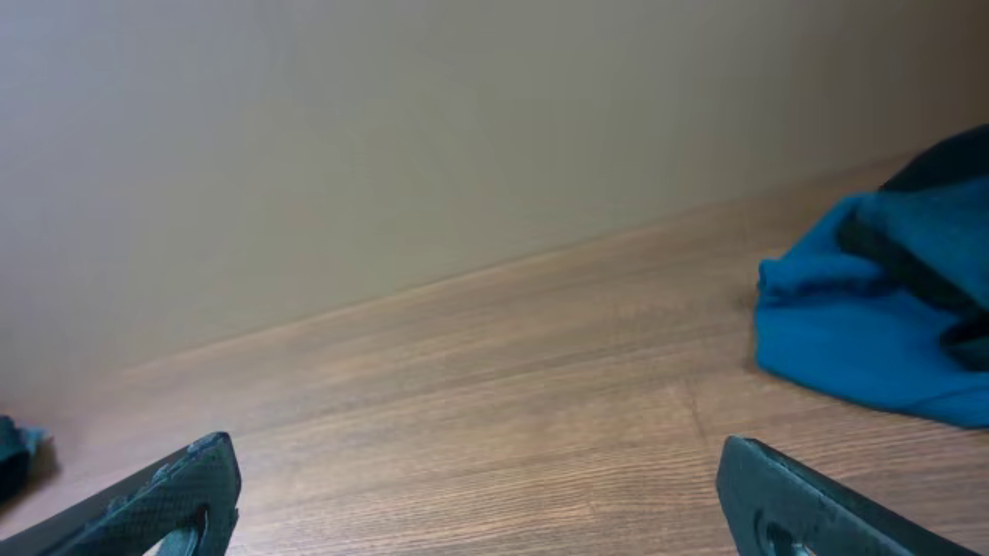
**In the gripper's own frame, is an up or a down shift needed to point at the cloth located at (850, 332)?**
down

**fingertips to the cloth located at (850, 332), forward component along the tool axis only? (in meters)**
0.22

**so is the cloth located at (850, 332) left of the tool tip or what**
Nope.

